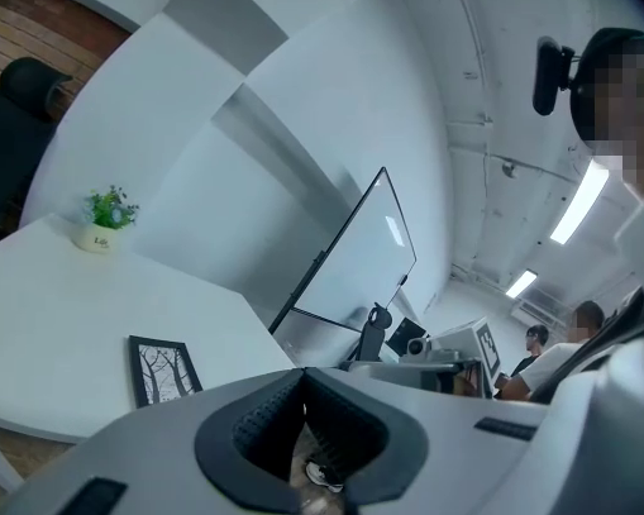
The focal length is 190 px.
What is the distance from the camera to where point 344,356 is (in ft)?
7.57

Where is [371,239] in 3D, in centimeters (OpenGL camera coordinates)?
(30.2, 11.0, -116.6)

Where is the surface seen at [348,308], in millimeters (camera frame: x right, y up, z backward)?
(187, -347, -1288)

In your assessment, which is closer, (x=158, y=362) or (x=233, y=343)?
(x=158, y=362)

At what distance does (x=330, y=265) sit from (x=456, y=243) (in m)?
3.77

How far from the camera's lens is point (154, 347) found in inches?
9.51

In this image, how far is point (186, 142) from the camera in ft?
1.58

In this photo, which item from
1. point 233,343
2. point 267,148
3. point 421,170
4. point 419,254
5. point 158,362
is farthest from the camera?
point 419,254

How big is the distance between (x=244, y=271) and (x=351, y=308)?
30.10 inches

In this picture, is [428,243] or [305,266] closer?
[305,266]

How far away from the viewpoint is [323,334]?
1.75 m

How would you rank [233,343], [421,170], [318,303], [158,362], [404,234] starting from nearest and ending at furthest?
[158,362]
[233,343]
[318,303]
[404,234]
[421,170]

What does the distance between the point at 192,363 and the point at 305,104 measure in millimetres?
1013

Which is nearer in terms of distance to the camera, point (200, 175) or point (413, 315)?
point (200, 175)

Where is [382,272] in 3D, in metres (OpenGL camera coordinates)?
(0.467, -0.112, -1.445)

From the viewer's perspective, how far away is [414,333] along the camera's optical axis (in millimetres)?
2315

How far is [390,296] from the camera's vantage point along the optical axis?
1.77m

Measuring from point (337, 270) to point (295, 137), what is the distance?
2.242 feet

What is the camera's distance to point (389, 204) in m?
1.16

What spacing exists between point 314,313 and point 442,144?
221.8 centimetres

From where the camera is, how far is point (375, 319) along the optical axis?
4.238 ft

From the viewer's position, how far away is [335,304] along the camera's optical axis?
3.817ft

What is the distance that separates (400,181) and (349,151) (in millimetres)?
653
